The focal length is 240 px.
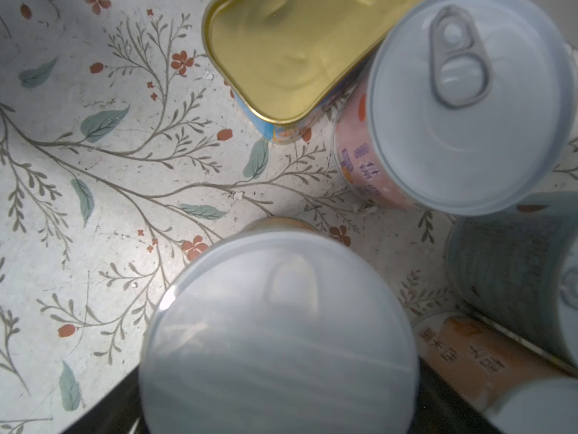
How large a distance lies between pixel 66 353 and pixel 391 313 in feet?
0.63

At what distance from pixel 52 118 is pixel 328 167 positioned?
16.7 centimetres

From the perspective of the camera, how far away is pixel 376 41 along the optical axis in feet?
0.32

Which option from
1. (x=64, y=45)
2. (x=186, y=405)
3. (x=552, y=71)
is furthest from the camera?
(x=64, y=45)

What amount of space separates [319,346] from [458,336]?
10.7cm

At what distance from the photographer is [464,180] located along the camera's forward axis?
3.58 inches

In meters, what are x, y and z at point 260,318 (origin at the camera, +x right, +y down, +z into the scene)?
(-0.008, 0.025, 0.064)

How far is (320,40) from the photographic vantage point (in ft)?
0.32

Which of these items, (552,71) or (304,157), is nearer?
(552,71)

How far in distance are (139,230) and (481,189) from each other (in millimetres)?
171

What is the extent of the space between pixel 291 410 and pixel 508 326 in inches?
4.74

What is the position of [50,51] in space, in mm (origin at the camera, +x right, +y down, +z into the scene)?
(-140, -91, 138)

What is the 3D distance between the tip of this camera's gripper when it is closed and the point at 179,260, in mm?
86

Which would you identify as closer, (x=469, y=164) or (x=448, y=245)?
(x=469, y=164)

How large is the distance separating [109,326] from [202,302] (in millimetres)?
130

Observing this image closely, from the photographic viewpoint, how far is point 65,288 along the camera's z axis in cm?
14.6

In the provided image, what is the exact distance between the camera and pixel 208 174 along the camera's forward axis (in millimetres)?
146

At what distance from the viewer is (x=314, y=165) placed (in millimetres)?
148

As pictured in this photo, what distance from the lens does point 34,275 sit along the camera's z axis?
14.5 centimetres

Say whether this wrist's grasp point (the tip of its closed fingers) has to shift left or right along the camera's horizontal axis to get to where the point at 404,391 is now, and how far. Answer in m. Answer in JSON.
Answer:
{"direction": "right", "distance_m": 0.033}

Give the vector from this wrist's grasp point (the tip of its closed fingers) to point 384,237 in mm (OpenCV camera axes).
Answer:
(62, -37, 56)

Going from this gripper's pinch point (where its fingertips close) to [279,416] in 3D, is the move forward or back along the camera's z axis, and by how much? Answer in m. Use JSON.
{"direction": "back", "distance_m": 0.032}

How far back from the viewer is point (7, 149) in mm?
140

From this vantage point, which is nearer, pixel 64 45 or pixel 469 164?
pixel 469 164

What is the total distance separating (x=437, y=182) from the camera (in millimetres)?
91

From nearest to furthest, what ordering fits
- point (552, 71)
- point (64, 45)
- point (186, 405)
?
point (186, 405)
point (552, 71)
point (64, 45)

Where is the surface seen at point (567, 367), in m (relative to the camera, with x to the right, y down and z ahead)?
(0.120, 0.061, 0.109)
